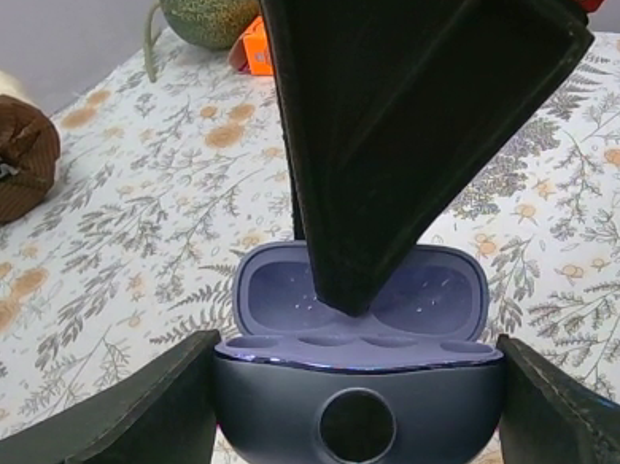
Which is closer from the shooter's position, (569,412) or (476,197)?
(569,412)

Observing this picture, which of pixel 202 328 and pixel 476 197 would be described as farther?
pixel 476 197

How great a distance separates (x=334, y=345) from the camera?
13.5 cm

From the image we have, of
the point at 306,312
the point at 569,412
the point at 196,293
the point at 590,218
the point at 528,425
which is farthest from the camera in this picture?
the point at 196,293

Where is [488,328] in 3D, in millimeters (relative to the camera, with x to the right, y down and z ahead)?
(115, 62, 391)

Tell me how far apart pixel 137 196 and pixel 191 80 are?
202mm

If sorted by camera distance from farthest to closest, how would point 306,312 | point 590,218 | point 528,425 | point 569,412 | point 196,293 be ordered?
point 196,293, point 590,218, point 306,312, point 528,425, point 569,412

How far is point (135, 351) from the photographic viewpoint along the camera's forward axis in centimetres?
45.0

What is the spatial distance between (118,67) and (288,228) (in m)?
0.452

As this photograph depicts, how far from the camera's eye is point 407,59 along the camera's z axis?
0.419 feet

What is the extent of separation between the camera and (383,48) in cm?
12.7

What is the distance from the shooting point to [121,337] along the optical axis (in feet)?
1.523

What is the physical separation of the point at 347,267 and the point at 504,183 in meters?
0.373

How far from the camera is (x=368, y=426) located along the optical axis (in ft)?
0.398

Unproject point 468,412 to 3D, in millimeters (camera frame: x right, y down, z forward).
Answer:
(32, 37, 122)

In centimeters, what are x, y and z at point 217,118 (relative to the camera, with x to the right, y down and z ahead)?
(-9.4, -11.5, 65.9)

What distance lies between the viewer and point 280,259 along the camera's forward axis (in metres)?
0.160

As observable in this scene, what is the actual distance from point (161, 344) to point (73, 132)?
1.156 ft

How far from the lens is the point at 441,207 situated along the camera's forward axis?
0.140m

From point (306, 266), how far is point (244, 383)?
0.043m

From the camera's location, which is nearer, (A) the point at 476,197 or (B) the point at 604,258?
(B) the point at 604,258

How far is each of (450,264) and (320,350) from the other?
0.045 metres

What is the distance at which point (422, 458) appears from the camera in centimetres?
12.2
